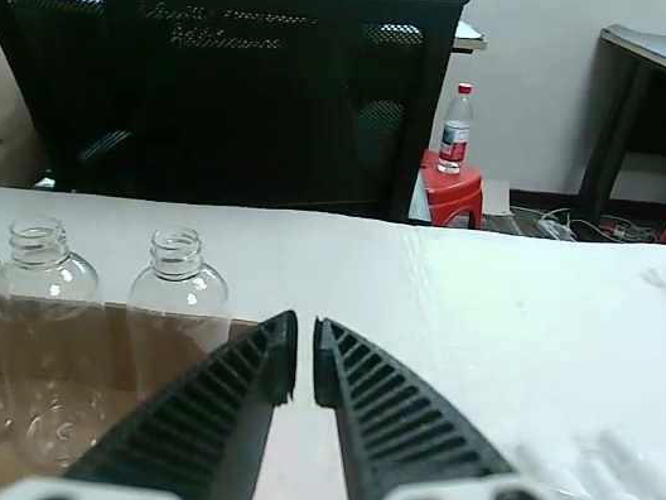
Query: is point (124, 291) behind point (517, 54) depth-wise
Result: no
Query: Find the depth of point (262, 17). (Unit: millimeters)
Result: about 503 millimetres
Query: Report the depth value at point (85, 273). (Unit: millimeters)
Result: about 227 millimetres
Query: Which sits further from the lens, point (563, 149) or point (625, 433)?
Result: point (563, 149)
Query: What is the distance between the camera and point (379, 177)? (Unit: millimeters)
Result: about 672 millimetres
